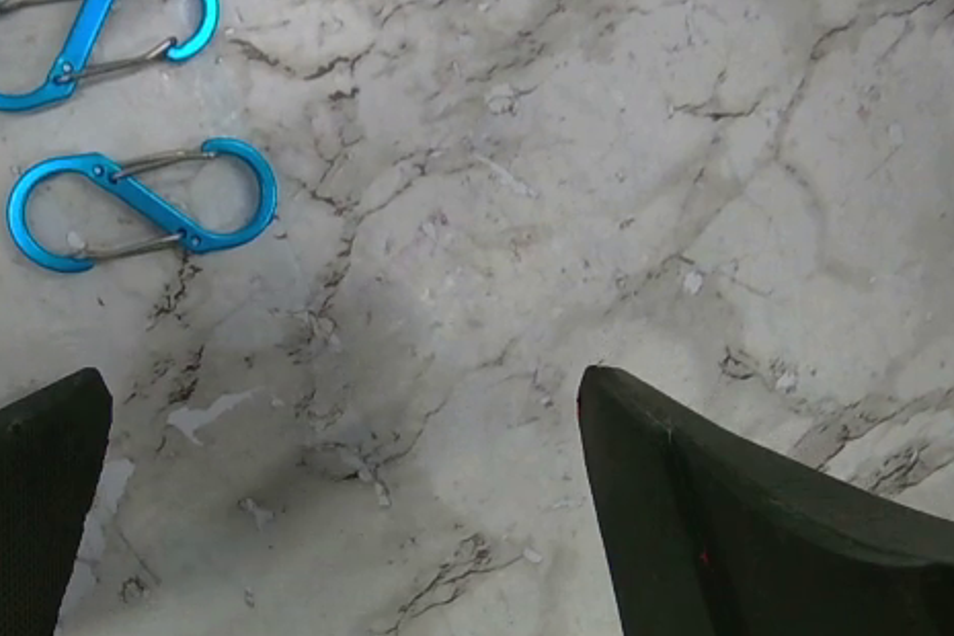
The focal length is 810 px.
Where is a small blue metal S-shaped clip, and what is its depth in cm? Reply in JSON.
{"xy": [109, 173], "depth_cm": 15.5}
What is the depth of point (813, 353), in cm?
23.0
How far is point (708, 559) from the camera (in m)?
0.093
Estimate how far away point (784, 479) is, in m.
0.090
